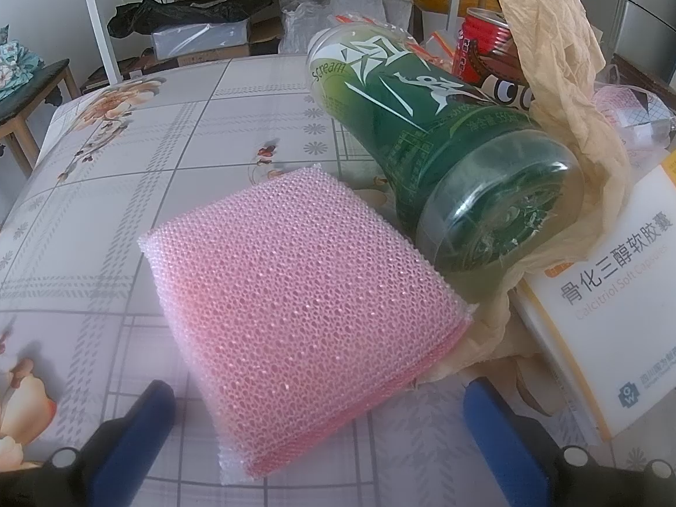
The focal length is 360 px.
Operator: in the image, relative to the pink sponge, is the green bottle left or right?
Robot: Right
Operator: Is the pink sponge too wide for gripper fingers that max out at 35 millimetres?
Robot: Yes
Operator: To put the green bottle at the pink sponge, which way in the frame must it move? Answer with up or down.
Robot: Down
